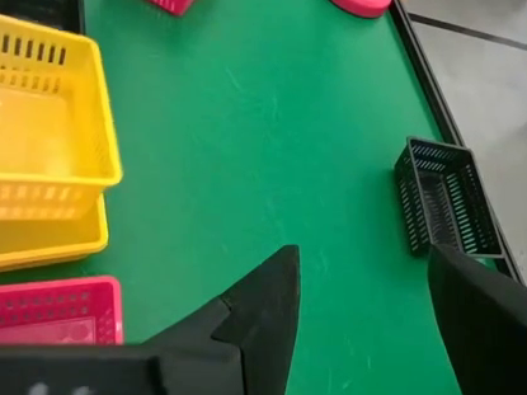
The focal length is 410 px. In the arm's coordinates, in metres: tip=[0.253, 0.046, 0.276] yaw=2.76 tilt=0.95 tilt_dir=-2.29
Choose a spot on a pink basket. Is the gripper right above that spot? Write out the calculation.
Pink basket: at (61, 310)
Going straight down, the gripper lands at: (191, 364)
Error right in the picture ~ -0.100 m
Error up in the picture ~ 0.028 m
Picture right, in the arm's axes = (cos(yaw), sin(yaw)) = (cos(2.76), sin(2.76)) = (-0.928, 0.372)
Picture up, in the arm's axes = (-sin(yaw), cos(yaw)) = (-0.372, -0.928)
Move = error right * picture right + error up * picture up = -0.100 * (-0.928, 0.372) + 0.028 * (-0.372, -0.928) = (0.082, -0.063) m
New position = tip + move = (0.253, 0.046) + (0.082, -0.063) = (0.335, -0.017) m
Length of the move = sqrt(0.082**2 + (-0.063)**2) = 0.103 m
Lined up (within 0.02 m)? 0.103 >= 0.02, so no
